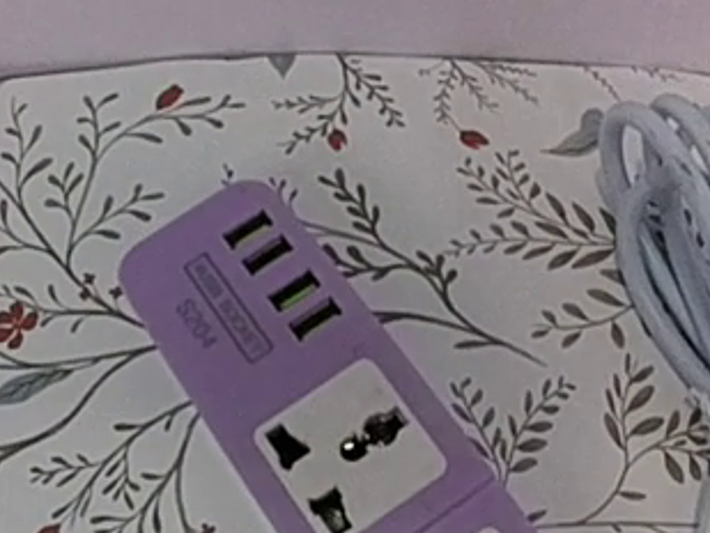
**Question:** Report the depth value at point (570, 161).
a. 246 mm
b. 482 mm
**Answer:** a

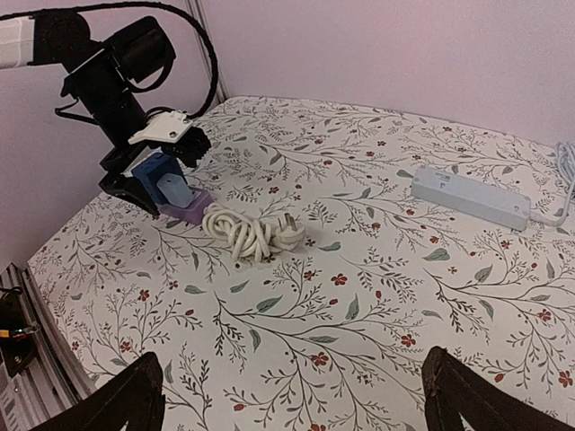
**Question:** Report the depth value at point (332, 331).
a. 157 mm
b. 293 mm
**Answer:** b

